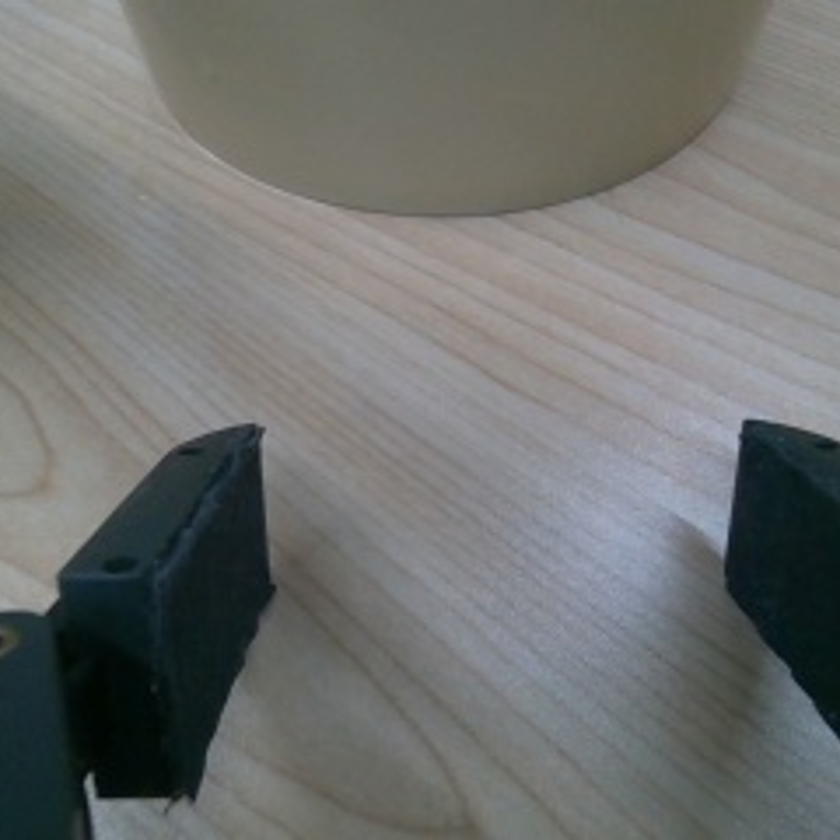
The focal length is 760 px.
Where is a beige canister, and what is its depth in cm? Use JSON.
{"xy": [404, 106], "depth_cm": 12.0}
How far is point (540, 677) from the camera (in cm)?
9.9
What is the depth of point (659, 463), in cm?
11.4
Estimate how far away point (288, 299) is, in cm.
13.1
